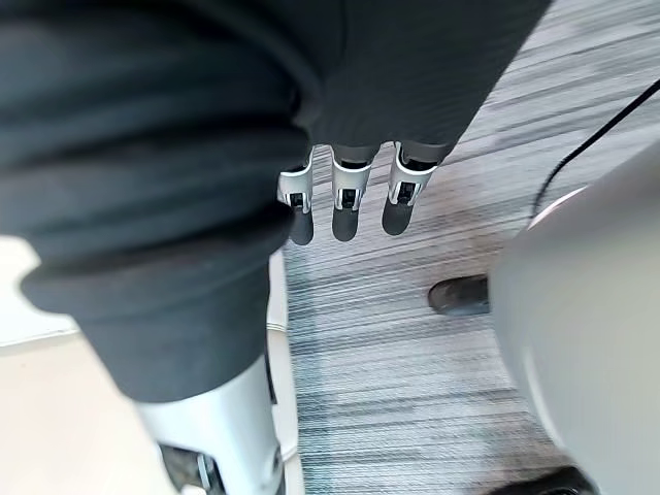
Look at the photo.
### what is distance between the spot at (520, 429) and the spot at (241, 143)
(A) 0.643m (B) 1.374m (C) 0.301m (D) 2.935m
A

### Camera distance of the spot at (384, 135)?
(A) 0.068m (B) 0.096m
B

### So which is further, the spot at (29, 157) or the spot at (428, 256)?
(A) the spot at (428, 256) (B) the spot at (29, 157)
A

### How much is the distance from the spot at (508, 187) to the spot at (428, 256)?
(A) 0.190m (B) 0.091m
A

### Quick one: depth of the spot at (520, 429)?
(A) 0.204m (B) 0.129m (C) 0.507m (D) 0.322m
C

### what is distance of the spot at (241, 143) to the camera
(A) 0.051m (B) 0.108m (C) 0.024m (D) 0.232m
A

